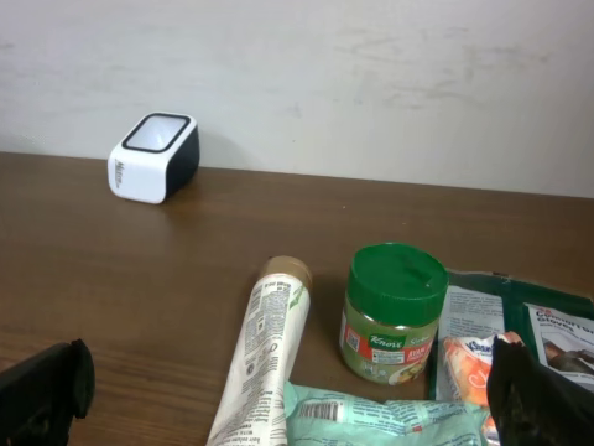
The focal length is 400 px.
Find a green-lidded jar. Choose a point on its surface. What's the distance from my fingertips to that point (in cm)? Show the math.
Where the fingertips would meet: at (278, 369), depth ≈ 9.5 cm
Green-lidded jar: at (397, 285), depth ≈ 26.1 cm
Forward = object depth - fingertip depth = 26.1 - 9.5 = 16.6 cm
Right of the fingertips ≈ 7.7 cm
Down from the fingertips ≈ 0.7 cm
Straight-line distance = sqrt(forward^2 + right^2 + down^2) = sqrt(16.6^2 + 7.7^2 + 0.7^2) = 18.3 cm
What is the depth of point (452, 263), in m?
0.43
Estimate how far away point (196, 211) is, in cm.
51.9
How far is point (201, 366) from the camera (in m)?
0.30
